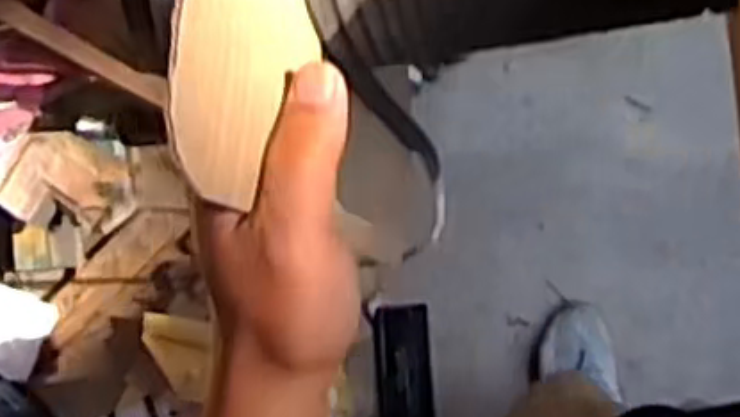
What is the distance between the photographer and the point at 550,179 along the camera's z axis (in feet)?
5.39

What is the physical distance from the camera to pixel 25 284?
5.902 ft

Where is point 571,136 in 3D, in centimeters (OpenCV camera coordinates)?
(29.4, -10.5, 162.9)

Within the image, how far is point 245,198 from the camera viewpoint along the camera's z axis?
1.284ft

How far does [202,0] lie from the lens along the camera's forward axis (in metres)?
0.36

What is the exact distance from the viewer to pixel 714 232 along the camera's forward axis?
159.6 centimetres

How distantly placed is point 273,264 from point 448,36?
0.12 m

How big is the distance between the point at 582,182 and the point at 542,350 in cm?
25.3

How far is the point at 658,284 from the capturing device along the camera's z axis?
5.317ft

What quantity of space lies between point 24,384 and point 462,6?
1.54 meters

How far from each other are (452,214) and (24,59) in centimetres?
64.9

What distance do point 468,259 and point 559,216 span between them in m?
0.15

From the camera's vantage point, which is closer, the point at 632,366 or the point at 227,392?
the point at 227,392

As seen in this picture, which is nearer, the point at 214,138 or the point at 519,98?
the point at 214,138

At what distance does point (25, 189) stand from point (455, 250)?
25.47 inches

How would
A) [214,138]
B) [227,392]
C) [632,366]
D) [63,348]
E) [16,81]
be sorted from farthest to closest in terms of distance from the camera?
[63,348], [632,366], [16,81], [227,392], [214,138]

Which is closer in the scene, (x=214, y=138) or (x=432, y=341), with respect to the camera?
(x=214, y=138)

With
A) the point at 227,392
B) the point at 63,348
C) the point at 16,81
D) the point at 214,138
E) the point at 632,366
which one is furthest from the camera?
the point at 63,348

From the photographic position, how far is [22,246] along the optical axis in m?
1.74

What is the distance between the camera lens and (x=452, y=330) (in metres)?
1.68

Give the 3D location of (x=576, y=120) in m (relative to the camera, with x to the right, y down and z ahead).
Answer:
(0.301, -0.128, 1.623)

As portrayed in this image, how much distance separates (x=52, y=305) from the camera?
178.9 centimetres

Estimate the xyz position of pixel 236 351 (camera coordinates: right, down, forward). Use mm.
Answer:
(-51, 55, 419)
